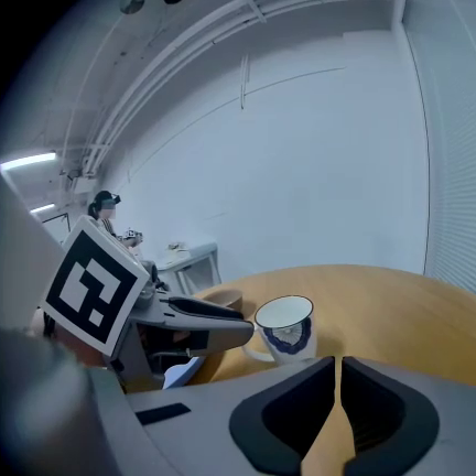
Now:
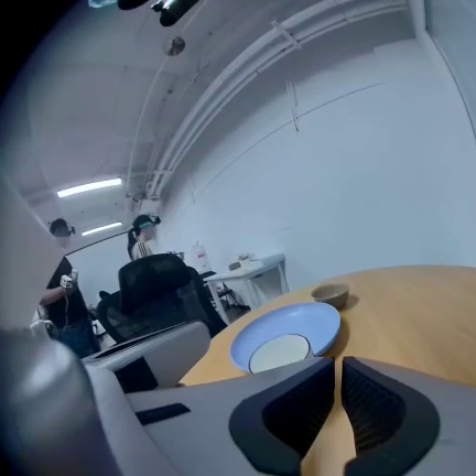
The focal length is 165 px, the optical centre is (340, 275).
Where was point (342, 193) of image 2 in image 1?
[280, 180]
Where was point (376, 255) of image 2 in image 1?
[313, 249]
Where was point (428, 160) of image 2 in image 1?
[375, 154]
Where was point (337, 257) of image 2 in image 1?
[272, 250]
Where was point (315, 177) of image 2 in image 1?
[254, 161]
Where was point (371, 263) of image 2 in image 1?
[308, 258]
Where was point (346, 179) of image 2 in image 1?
[287, 165]
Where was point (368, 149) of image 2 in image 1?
[314, 135]
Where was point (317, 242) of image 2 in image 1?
[252, 233]
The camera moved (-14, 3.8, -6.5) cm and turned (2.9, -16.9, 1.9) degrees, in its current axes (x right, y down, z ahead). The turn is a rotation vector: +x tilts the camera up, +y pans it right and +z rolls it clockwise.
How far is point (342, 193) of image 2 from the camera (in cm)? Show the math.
In image 1: (280, 180)
Lens distortion: too large to triangulate
Estimated depth ≈ 133.4 cm
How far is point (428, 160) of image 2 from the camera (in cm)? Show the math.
In image 1: (375, 154)
Lens distortion: too large to triangulate
Estimated depth ≈ 99.0 cm
